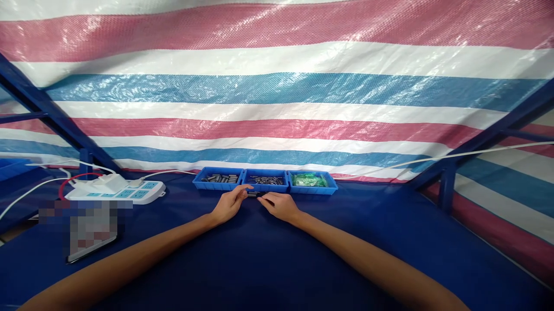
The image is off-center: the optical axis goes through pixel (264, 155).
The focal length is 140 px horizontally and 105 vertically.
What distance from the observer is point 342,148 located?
1.386ft

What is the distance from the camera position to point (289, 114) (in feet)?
1.146

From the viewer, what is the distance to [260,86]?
29.4 centimetres

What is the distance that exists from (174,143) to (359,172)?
0.643 meters

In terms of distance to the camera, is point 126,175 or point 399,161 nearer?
point 399,161

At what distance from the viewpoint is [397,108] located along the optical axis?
33.0 cm

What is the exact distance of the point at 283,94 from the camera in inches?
11.77

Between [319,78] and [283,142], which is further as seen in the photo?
[283,142]

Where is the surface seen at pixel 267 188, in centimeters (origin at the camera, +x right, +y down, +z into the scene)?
(1.1, 13.9, 42.7)

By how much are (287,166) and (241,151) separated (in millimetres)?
175

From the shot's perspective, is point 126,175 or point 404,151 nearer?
point 404,151

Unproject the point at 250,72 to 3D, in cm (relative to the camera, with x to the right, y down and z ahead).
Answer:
(-2.9, -23.4, 28.8)

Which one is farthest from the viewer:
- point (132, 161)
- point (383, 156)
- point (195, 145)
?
point (132, 161)

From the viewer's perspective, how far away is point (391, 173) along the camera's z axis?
0.495m

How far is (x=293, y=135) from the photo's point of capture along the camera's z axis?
39.7 centimetres

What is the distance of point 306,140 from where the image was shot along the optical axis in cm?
40.8

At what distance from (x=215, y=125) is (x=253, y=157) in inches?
6.94

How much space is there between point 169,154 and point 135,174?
26.9 centimetres

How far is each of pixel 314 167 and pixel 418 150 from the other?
1.059 ft

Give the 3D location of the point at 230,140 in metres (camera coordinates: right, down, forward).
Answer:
(-0.103, -0.059, 0.414)

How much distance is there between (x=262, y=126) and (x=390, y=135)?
368mm

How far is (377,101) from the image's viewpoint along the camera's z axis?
32.6 cm

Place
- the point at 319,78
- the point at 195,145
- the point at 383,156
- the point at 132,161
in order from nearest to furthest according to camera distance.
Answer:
the point at 319,78
the point at 195,145
the point at 383,156
the point at 132,161
